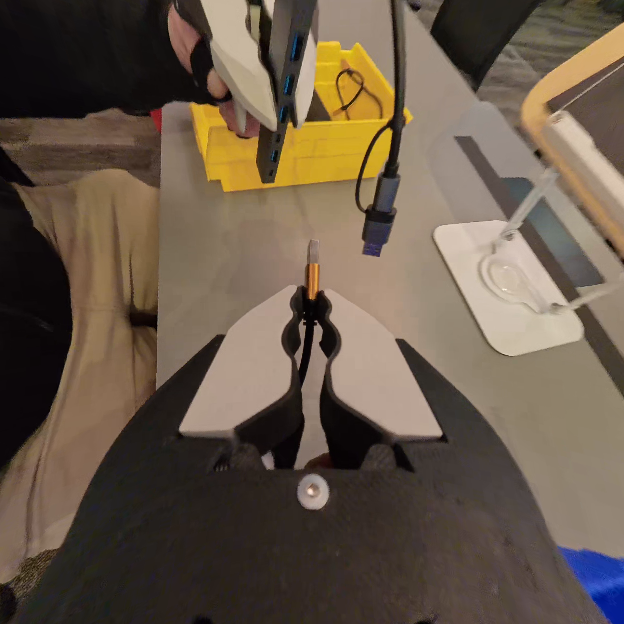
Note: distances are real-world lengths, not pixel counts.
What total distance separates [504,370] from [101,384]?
48.4 centimetres

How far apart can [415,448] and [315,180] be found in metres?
0.442

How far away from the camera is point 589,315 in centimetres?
40.6

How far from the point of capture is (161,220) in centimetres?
36.0

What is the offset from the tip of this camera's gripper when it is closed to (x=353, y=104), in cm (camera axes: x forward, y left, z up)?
(34.2, -7.7, 37.4)

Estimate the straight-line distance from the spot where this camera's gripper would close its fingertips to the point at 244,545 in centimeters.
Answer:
11.2

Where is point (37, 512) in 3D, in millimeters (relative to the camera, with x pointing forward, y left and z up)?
(240, 252, -184)

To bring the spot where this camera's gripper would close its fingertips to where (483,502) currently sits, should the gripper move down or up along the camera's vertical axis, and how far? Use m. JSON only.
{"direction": "down", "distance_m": 0.048}

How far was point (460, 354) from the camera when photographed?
0.343 metres

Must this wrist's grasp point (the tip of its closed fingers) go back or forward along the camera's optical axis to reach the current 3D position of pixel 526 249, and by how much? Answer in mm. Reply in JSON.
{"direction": "forward", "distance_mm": 296}

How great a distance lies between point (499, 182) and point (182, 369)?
2.167 ft

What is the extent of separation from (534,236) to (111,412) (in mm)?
680

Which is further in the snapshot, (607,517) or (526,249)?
(526,249)

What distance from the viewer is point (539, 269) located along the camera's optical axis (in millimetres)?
425

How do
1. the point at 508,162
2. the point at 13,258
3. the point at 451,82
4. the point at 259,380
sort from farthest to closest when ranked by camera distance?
the point at 451,82 → the point at 508,162 → the point at 13,258 → the point at 259,380

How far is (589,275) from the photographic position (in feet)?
1.456

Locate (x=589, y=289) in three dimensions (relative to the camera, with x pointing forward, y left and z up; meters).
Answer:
(0.431, -0.456, 0.038)

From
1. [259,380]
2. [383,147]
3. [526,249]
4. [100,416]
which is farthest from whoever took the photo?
[526,249]

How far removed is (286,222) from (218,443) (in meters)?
0.372

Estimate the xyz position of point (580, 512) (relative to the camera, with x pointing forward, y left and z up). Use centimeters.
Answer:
(28.2, -29.0, -21.6)

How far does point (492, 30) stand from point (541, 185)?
1.010m

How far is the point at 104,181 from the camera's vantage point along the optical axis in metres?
0.372

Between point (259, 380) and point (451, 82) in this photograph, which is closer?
point (259, 380)

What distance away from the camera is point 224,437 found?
0.204ft

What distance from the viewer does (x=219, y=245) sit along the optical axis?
1.173ft

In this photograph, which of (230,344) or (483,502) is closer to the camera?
(483,502)

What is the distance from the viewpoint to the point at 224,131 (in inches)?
12.24
